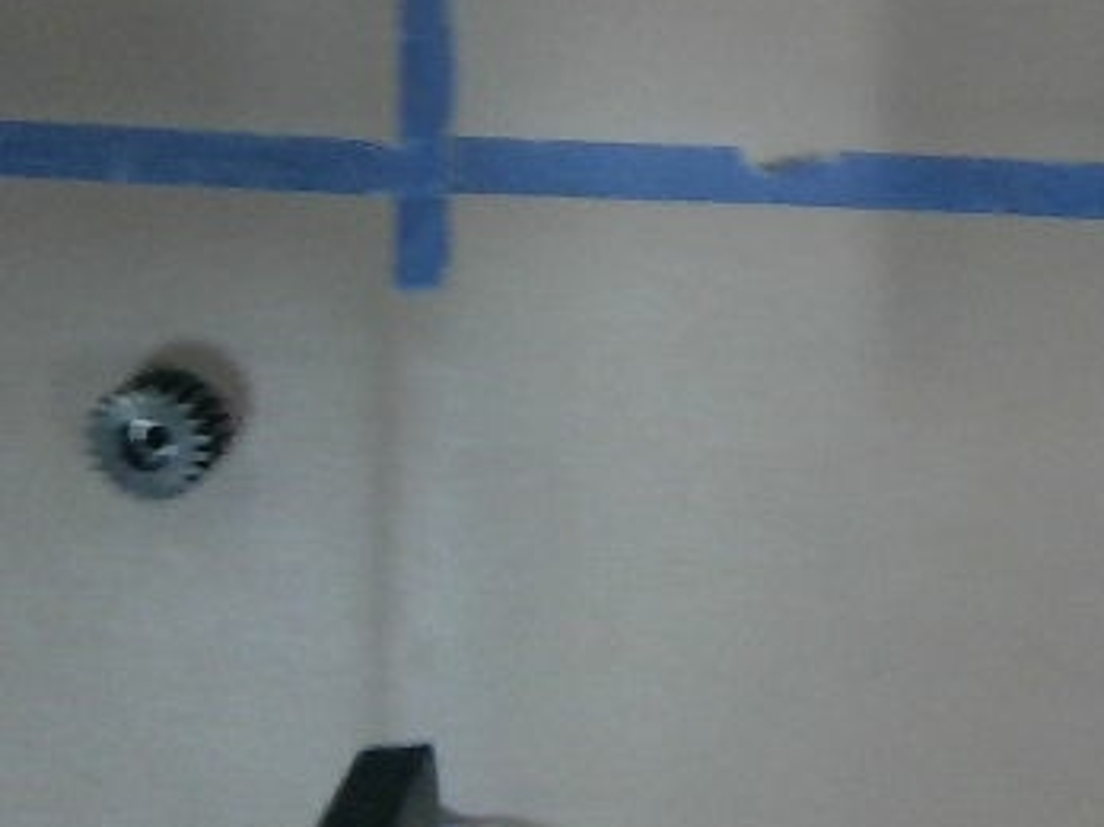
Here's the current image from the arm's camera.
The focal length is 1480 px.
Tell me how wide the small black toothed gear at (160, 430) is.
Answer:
2.8 centimeters
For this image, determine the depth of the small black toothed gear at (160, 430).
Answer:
28.5 centimeters
